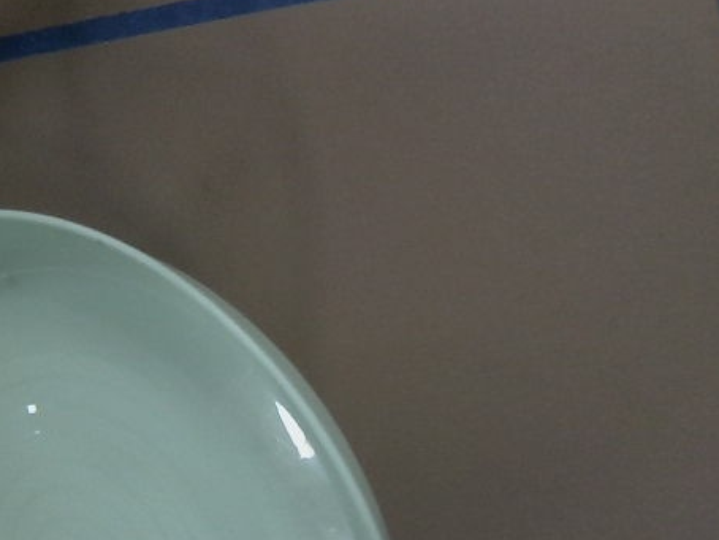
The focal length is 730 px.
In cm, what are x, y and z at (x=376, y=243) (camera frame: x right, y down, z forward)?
(0.6, -1.0, 27.9)

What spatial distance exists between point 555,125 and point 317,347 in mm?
122

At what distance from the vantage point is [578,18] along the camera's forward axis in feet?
0.903

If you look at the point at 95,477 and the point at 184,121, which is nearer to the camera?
the point at 95,477

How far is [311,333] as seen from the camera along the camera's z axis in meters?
0.278

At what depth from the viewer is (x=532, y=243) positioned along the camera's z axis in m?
0.276

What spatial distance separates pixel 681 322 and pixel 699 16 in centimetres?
11.3

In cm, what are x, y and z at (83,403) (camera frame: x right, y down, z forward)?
(-7.3, 3.5, 19.3)

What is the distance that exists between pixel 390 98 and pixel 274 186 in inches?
2.17

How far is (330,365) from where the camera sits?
10.93 inches

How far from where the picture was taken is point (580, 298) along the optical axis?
274 mm

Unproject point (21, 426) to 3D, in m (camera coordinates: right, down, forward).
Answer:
(-0.092, 0.042, 0.198)

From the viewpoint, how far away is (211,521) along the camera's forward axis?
0.184 meters

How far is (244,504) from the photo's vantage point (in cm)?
18.2

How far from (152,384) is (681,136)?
8.15 inches

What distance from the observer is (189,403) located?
0.610 feet

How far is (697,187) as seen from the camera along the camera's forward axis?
0.892 ft

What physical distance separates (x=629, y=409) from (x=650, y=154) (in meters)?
0.095

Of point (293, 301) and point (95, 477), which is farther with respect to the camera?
point (293, 301)

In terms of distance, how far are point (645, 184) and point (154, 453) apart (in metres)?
0.196
